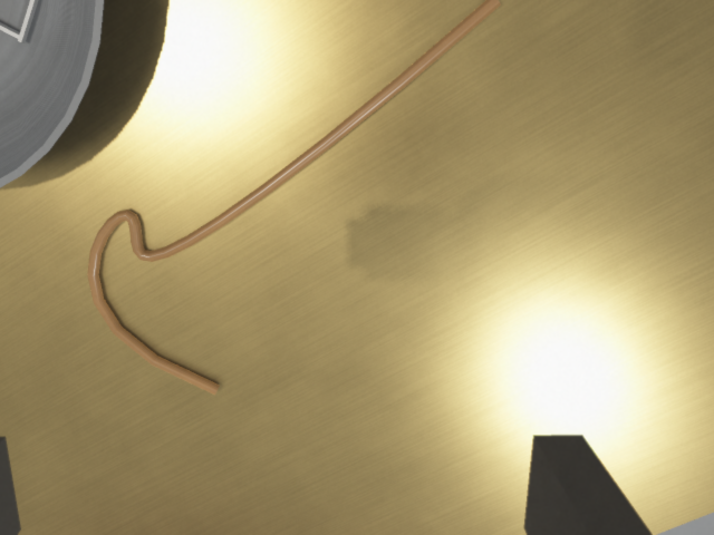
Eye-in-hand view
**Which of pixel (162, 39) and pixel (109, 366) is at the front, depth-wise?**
Pixel (162, 39).

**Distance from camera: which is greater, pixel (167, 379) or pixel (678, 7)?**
Pixel (167, 379).

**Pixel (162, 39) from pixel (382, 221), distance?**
~12.2 cm.

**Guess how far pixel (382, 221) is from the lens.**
~29.4 cm.

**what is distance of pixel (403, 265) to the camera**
~30.1 cm.

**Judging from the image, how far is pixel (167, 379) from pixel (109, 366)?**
~3.0 cm.

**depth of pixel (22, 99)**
~27.3 cm.

